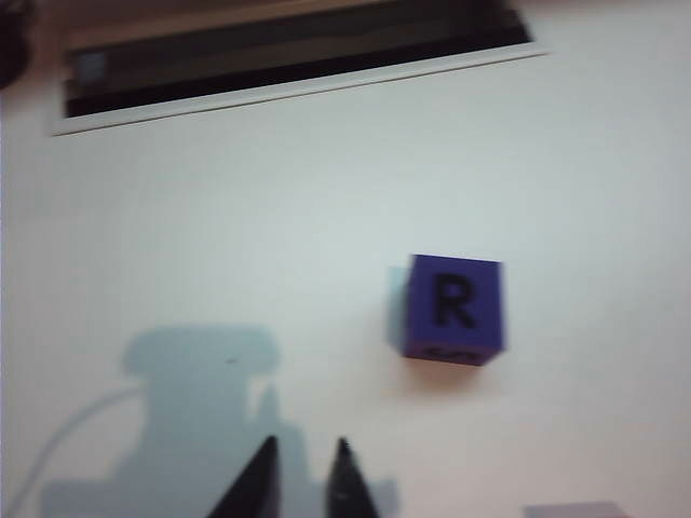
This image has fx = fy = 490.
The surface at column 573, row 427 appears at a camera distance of 28.9 cm.
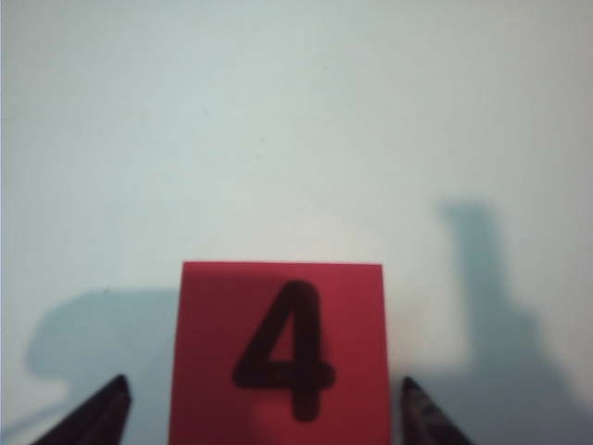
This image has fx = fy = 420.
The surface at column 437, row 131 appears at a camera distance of 17.2 cm.
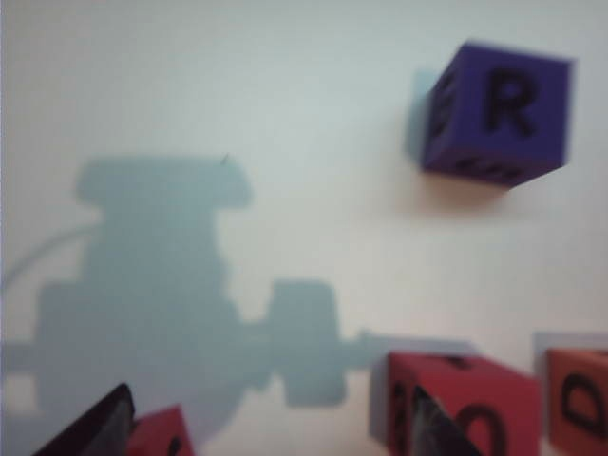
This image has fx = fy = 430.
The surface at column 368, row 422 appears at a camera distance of 21.8 cm.
